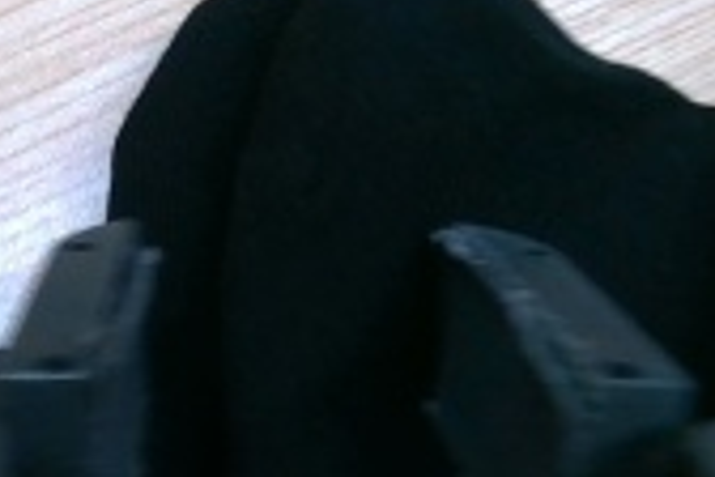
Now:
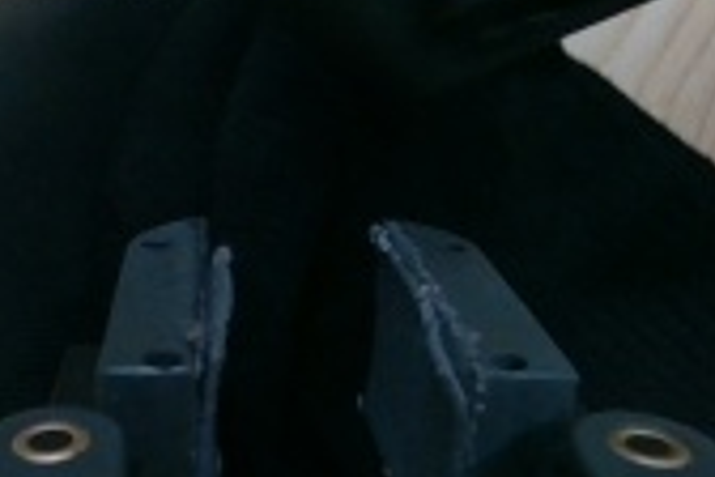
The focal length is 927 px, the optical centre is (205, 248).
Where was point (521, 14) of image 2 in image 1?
moved
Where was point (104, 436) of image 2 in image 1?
on the gripper
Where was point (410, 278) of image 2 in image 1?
on the gripper
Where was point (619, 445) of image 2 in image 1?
on the gripper
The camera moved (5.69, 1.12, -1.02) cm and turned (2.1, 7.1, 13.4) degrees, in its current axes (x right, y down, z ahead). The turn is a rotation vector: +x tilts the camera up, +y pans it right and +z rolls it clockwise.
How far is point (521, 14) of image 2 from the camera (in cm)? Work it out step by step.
Same point in image 1: it moved, so can't triangulate
Depth ≈ 8.5 cm
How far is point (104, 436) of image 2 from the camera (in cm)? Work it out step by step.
Same point in image 1: it moves with the camera, so can't triangulate
Depth ≈ 6.8 cm
